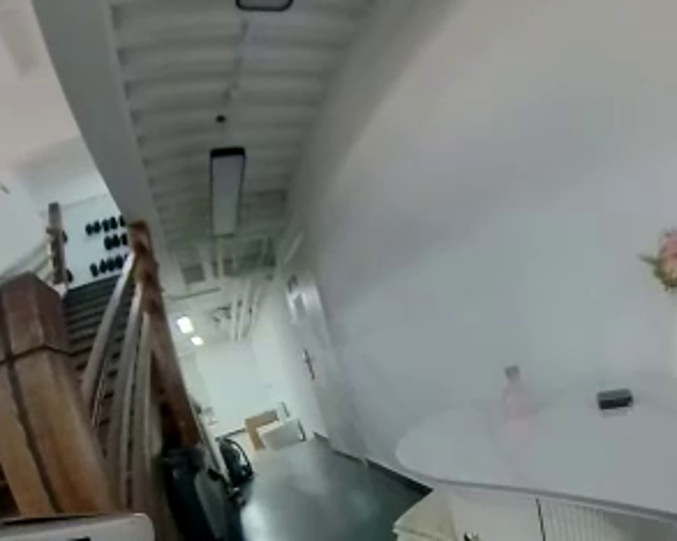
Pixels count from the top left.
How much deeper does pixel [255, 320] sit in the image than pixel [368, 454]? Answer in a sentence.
The gap is 2.10 m.
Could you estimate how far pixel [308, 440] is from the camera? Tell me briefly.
4.22 m from the camera.
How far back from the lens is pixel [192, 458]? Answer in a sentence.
The camera is 1.75 m from pixel [192, 458].
